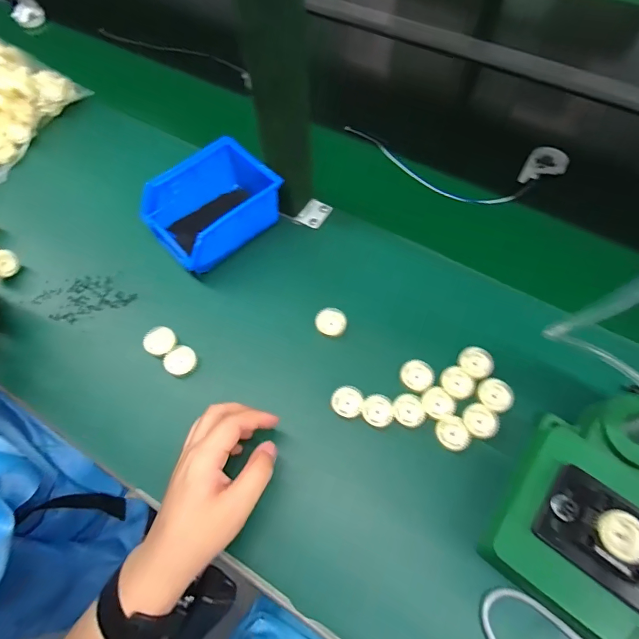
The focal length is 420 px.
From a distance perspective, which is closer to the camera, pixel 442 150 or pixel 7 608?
pixel 7 608

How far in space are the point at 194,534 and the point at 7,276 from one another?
40.4cm

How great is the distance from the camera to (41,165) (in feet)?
1.95

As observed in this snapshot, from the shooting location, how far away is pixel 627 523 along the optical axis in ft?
1.03

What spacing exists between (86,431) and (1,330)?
158 mm

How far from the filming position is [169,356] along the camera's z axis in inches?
17.38

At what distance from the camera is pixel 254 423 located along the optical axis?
0.36 meters

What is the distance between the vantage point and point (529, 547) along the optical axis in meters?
0.34

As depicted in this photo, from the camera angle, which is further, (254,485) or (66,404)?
(66,404)

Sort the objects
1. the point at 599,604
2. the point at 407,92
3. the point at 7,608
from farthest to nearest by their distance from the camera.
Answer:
the point at 407,92 > the point at 7,608 > the point at 599,604

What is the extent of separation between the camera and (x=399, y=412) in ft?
1.36

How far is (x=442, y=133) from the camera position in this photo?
3.851ft

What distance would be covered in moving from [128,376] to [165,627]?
258mm

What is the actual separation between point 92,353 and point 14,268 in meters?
0.15

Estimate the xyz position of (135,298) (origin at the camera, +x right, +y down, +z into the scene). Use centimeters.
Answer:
(-21.7, -2.6, 49.2)

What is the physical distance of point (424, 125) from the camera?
1.16 m

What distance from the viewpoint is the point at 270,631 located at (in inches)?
19.96

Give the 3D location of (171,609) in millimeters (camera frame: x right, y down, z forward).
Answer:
(-109, 215, 315)

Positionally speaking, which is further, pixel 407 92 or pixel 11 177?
pixel 407 92

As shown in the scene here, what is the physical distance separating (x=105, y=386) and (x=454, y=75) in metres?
1.12

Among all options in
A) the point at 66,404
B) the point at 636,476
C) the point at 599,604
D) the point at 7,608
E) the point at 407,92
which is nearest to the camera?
the point at 599,604

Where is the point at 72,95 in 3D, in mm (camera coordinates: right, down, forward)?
(-379, -345, 629)

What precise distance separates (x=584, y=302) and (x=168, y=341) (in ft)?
2.05
